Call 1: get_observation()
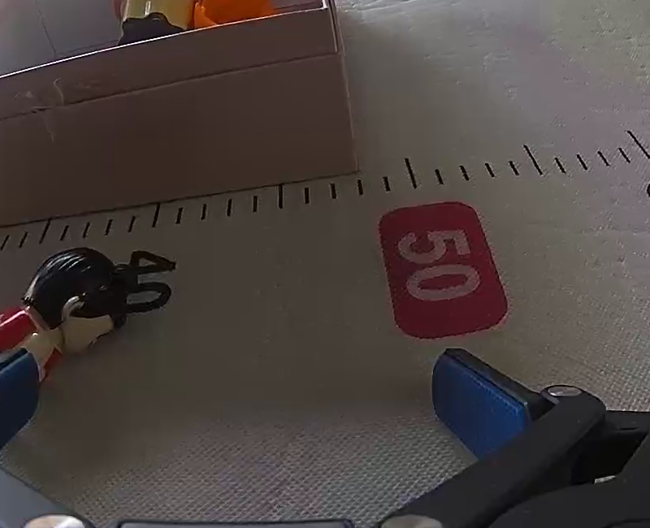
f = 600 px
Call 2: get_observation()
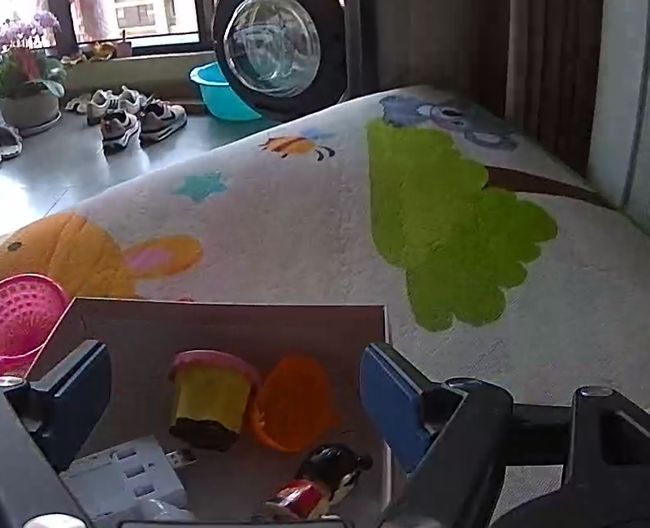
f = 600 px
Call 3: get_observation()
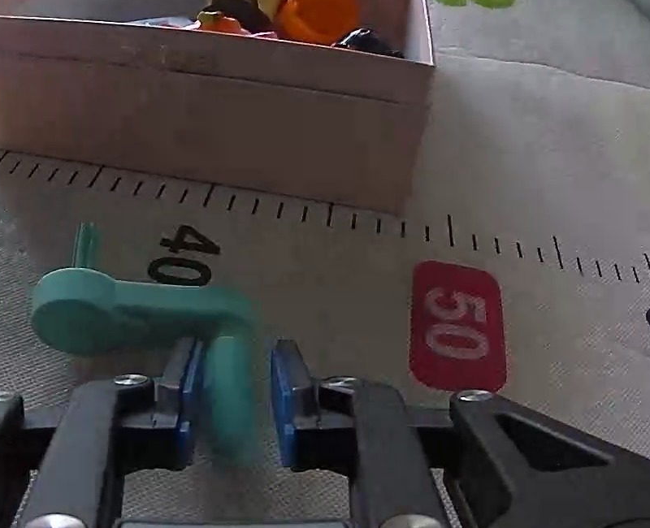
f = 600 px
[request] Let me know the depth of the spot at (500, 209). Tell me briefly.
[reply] Maybe 26.4 cm.
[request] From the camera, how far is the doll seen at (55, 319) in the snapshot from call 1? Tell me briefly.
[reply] Depth: 17.1 cm.
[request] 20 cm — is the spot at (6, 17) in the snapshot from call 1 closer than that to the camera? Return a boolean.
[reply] False
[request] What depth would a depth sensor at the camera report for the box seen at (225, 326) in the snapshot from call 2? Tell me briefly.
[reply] Somewhere near 35.3 cm.
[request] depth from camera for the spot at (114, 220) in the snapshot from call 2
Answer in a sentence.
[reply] That's 50.1 cm.
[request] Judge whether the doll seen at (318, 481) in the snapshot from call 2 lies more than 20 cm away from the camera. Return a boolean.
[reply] True
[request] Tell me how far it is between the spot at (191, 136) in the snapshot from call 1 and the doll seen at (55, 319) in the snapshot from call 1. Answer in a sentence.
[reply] It comes to 8.6 cm.
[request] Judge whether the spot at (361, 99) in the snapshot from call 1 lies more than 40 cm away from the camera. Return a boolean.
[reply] False
